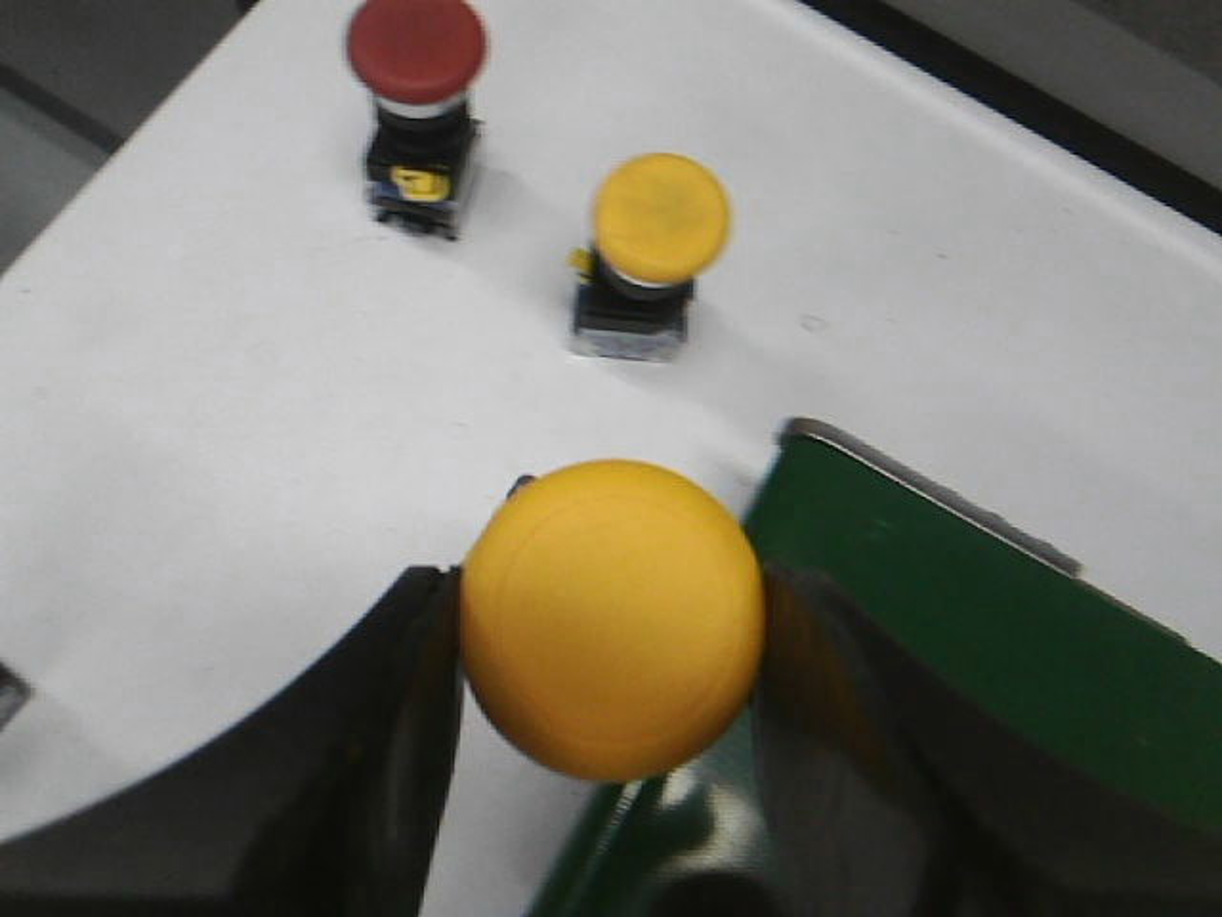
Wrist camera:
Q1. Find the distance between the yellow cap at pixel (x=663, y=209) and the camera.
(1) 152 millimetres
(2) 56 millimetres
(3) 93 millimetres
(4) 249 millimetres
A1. (4)

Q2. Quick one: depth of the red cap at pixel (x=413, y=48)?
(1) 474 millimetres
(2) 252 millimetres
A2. (2)

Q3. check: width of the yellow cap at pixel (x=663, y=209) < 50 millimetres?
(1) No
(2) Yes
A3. (2)

